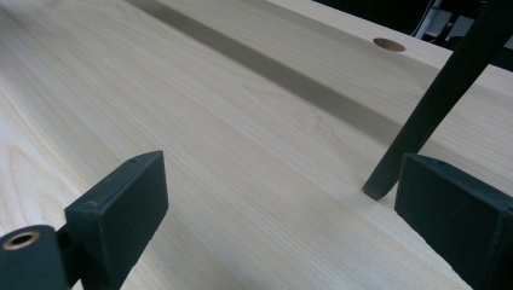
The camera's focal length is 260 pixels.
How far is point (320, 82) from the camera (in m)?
0.296
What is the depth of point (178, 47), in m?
0.314
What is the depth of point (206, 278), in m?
0.132
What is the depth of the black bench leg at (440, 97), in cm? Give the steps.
Physical size ≈ 1.3 cm
Endpoints: (427, 89), (453, 106)
Size in pixels = √((453 - 427)² + (106 - 89)²) = 31 px
Depth = focal length × physical size / size in pixels = 260 × 1.3 / 31 = 10.9 cm
